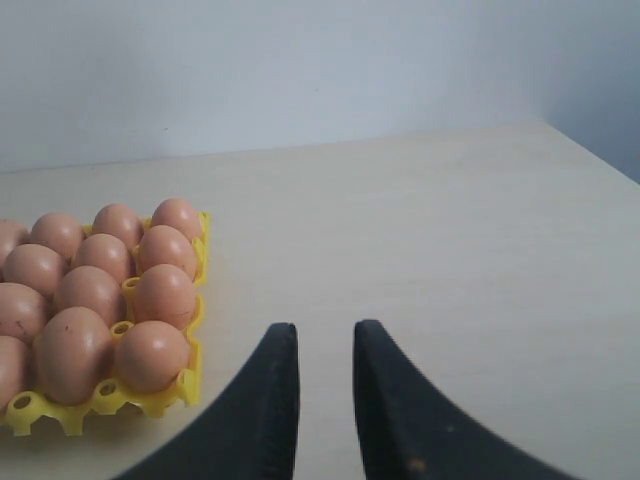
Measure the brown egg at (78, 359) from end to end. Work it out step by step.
Real size ≈ 4.6 cm
Edge pixels: (42, 332), (103, 378)
Apparent size = √((103 - 42)² + (378 - 332)²) = 76 px
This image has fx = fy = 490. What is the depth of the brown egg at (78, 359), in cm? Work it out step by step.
Distance = focal length · real size / apparent size = 490 · 4.6 / 76 = 29.7 cm
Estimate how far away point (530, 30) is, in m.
0.656
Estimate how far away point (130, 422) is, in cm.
32.5
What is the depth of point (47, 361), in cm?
29.3
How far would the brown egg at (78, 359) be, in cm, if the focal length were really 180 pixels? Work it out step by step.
Distance = focal length · real size / apparent size = 180 · 4.6 / 76 = 10.9 cm
